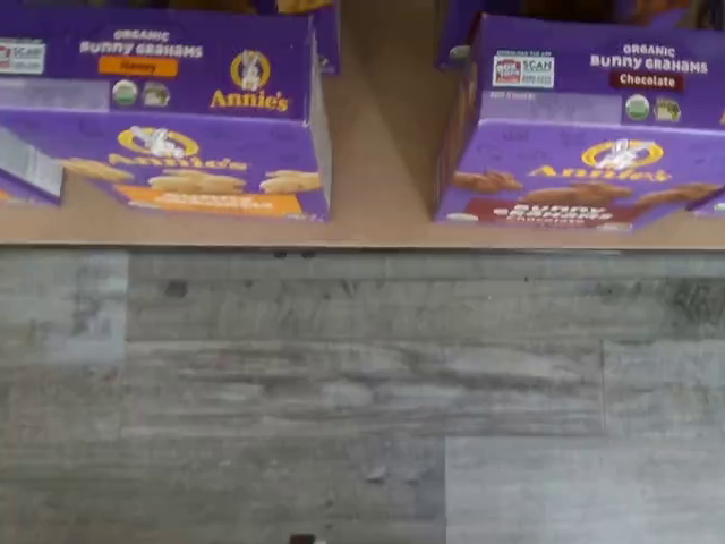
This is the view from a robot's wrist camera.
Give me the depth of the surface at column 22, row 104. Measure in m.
0.277 meters

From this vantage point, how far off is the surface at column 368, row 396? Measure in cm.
53.0 centimeters

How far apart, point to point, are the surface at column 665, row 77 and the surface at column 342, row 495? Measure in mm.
372 millimeters

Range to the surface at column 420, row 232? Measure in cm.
47.8 centimeters

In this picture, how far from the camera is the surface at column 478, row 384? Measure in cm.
53.3 centimeters

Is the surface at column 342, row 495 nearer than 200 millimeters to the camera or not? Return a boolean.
false

